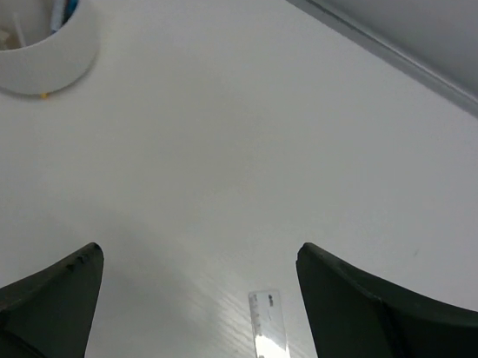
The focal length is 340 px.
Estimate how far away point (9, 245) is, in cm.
35.8
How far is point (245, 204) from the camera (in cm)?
38.9
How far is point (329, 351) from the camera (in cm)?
11.2
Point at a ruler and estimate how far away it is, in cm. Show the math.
Location: (266, 310)
Edges: (256, 350), (287, 346)
Span in the image = sqrt((287 - 256)^2 + (350 - 346)^2) = 31 px
True span ≈ 3.3 cm
Distance = focal length * true span / span in the image = 340 * 3.3 / 31 = 36.2 cm
